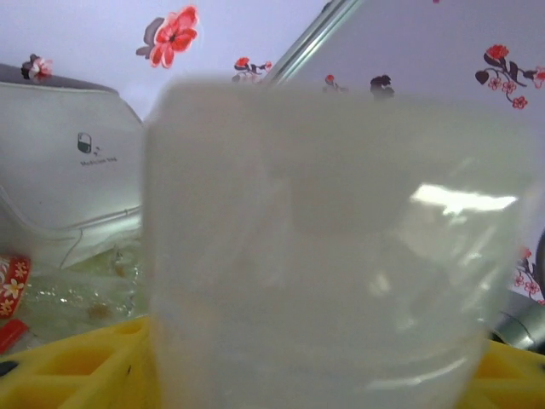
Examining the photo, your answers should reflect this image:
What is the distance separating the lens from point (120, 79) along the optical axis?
55.8cm

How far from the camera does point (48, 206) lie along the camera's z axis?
1.192 ft

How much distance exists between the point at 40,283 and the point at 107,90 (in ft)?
1.07

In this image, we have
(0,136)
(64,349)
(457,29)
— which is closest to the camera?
(64,349)

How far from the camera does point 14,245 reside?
1.170 ft

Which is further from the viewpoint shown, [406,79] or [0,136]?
[406,79]

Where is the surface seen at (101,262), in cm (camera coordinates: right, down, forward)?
(-24.0, 8.2, 46.7)

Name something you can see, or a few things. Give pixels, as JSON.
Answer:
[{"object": "bottle", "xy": [332, 256]}]

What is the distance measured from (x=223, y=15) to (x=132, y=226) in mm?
381

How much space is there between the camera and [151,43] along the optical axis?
20.98 inches

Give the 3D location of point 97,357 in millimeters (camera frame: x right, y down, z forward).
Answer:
(-37, 33, 70)

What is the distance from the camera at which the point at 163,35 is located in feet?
1.75

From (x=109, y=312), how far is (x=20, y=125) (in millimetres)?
254

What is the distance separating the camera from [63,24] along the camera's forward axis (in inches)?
17.22

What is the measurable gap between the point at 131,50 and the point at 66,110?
5.59 inches

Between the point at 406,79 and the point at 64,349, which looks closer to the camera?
the point at 64,349

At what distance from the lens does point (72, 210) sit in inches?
15.04

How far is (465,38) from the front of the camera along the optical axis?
1.906ft
